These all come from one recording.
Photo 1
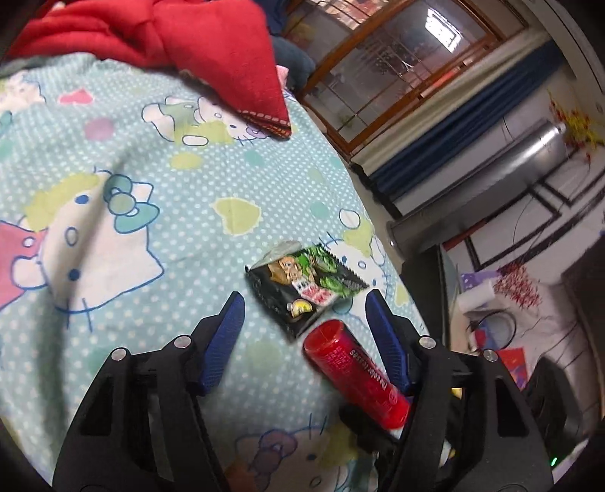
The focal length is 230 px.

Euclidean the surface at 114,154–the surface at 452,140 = 197cm.
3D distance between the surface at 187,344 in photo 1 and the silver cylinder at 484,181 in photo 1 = 185cm.
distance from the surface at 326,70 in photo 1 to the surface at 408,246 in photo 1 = 176cm.
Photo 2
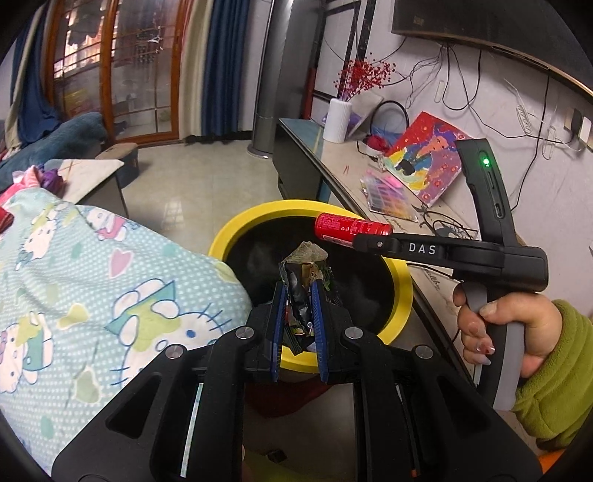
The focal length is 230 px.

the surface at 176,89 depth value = 154cm.
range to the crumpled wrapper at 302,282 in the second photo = 12cm.
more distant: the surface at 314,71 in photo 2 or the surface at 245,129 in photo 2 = The surface at 245,129 in photo 2.
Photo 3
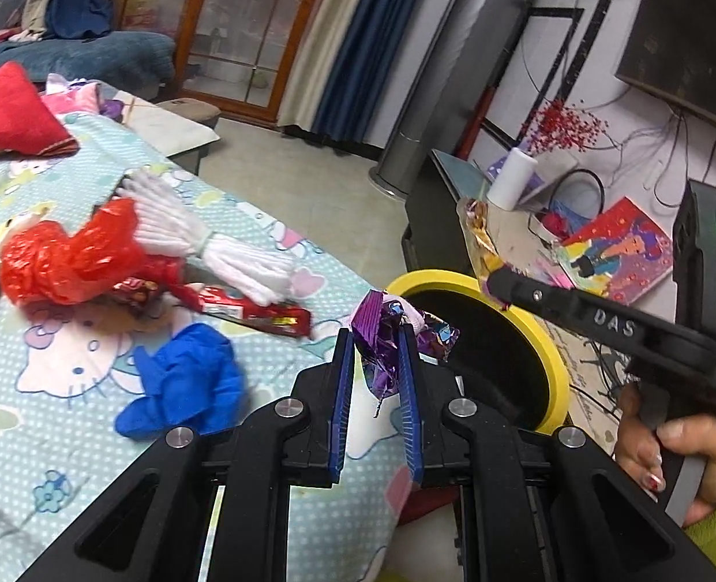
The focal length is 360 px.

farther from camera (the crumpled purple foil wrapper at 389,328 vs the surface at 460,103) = The surface at 460,103.
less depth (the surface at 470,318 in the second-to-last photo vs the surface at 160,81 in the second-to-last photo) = The surface at 470,318 in the second-to-last photo.
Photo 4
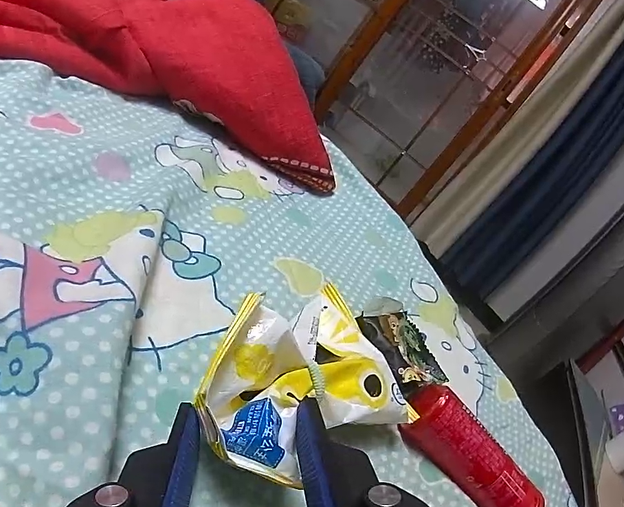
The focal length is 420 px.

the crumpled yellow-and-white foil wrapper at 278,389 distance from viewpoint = 12cm.
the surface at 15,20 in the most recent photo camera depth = 21cm.
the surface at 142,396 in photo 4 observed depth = 12cm.
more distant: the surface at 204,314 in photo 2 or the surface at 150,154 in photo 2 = The surface at 150,154 in photo 2.
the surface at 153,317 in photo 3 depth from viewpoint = 22cm.
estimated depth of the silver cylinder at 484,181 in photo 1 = 125cm.
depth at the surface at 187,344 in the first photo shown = 7cm.
